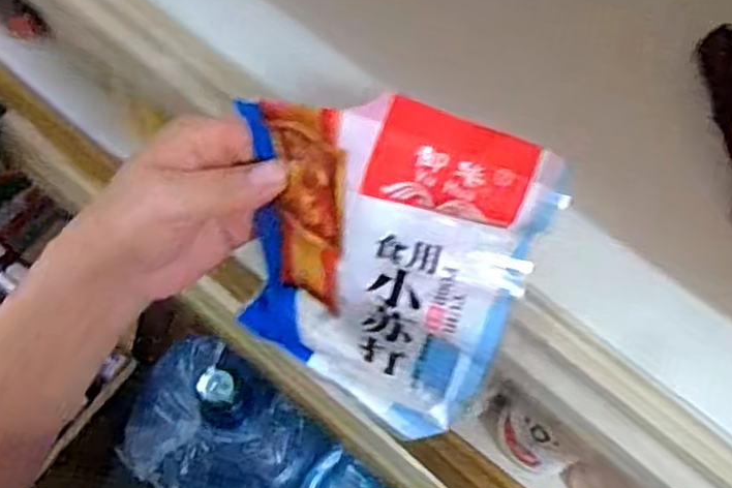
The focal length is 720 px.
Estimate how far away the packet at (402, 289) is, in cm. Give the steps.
Edge pixels: (404, 97), (404, 439)
Actual span ≈ 15.5 cm
Span in the image = 439 − 97 = 342 px
Distance = focal length × actual span ÷ span in the image = 720 × 15.5 ÷ 342 = 32.6 cm
